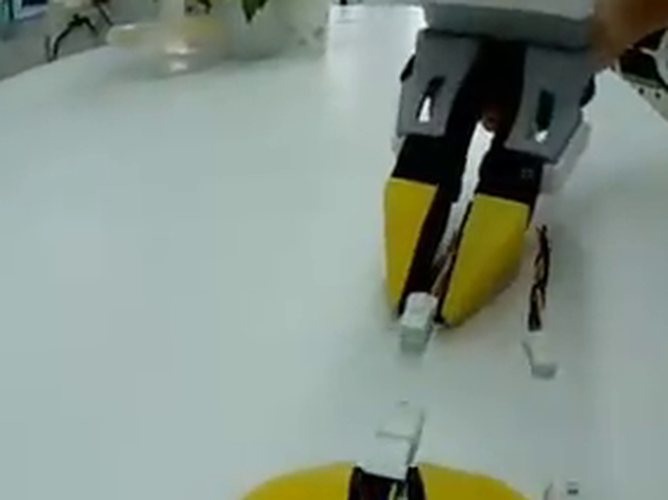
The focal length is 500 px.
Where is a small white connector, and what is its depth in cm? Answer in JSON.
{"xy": [416, 319], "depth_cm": 17.2}
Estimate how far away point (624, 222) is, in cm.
26.1
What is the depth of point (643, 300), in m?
0.197
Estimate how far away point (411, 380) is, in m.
0.161
